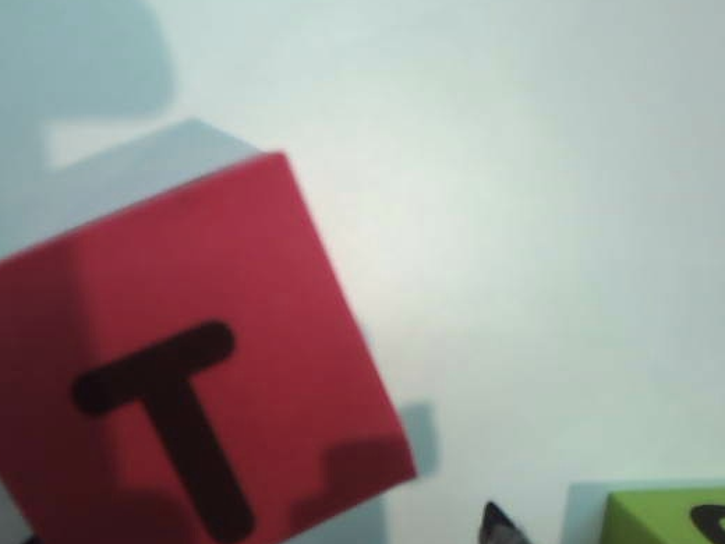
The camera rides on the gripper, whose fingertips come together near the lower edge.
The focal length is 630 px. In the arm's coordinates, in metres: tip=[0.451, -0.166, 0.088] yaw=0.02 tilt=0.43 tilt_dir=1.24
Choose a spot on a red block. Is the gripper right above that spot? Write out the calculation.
Red block: pixel (154, 479)
Going straight down, the gripper lands at: (284, 525)
Offset right in the image ≈ -0.018 m
Offset up in the image ≈ 0.011 m
Image right, in the arm's axes = (cos(yaw), sin(yaw)) = (cos(0.02), sin(0.02)) = (1.000, 0.020)
Image up, in the arm's axes = (-sin(yaw), cos(yaw)) = (-0.020, 1.000)
Move = offset right × image right + offset up × image up = -0.018 × (1.000, 0.020) + 0.011 × (-0.020, 1.000) = (-0.018, 0.011) m
New position = tip + move = (0.451, -0.166) + (-0.018, 0.011) = (0.433, -0.155) m
Length of the move = √((-0.018)² + 0.011²) = 0.021 m
Lined up (within 0.02 m)? 0.021 ≥ 0.02, so no
